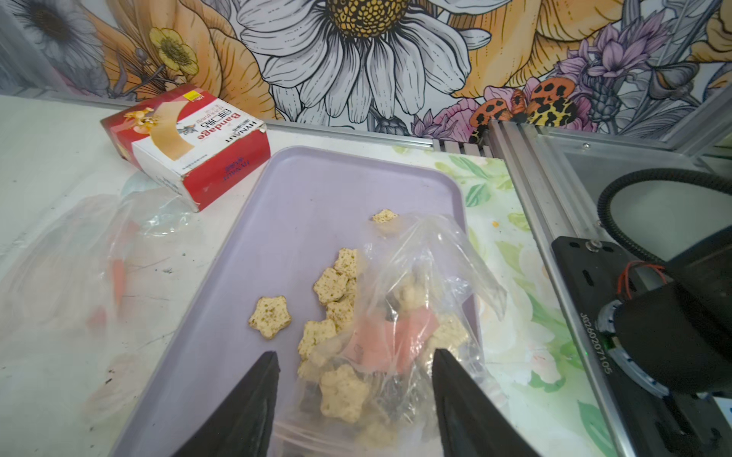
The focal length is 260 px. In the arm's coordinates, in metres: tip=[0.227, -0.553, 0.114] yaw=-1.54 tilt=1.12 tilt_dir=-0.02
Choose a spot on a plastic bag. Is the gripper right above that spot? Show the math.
Plastic bag: pixel (362, 410)
Spot straight below the gripper: (346, 393)
Error right in the image ≈ 0.010 m
Error up in the image ≈ -0.008 m
Image right, in the arm's axes = (cos(yaw), sin(yaw)) = (cos(-1.54), sin(-1.54)) = (0.031, -1.000)
Image up, in the arm's axes = (-sin(yaw), cos(yaw)) = (1.000, 0.031)
Move = error right × image right + error up × image up = 0.010 × (0.031, -1.000) + (-0.008) × (1.000, 0.031) = (-0.008, -0.010) m
New position = tip + move = (0.227, -0.553) + (-0.008, -0.010) = (0.219, -0.563) m
Length of the move = √((-0.008)² + (-0.010)²) = 0.013 m
Lined up (within 0.02 m)? 0.013 < 0.02, so yes
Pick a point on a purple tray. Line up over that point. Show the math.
Purple tray: pixel (318, 192)
Spot straight below the gripper: (346, 393)
Error right in the image ≈ -0.033 m
Error up in the image ≈ 0.180 m
Image right, in the arm's axes = (cos(yaw), sin(yaw)) = (cos(-1.54), sin(-1.54)) = (0.031, -1.000)
Image up, in the arm's axes = (-sin(yaw), cos(yaw)) = (1.000, 0.031)
Move = error right × image right + error up × image up = -0.033 × (0.031, -1.000) + 0.180 × (1.000, 0.031) = (0.179, 0.039) m
New position = tip + move = (0.227, -0.553) + (0.179, 0.039) = (0.406, -0.514) m
Length of the move = √(0.179² + 0.039²) = 0.183 m
Already lined up (within 0.02 m)? 0.183 ≥ 0.02, so no
